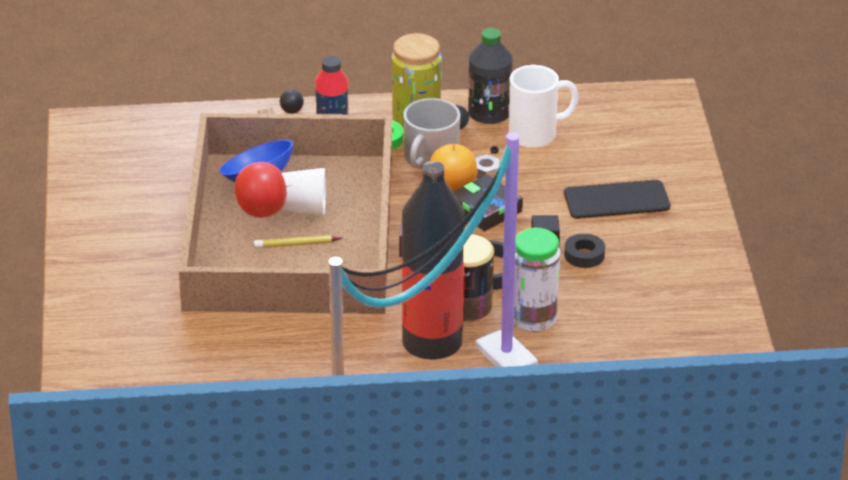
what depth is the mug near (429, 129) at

436 centimetres

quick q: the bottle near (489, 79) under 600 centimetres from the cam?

yes

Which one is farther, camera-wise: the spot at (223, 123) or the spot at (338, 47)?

the spot at (338, 47)

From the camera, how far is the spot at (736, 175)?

549 centimetres

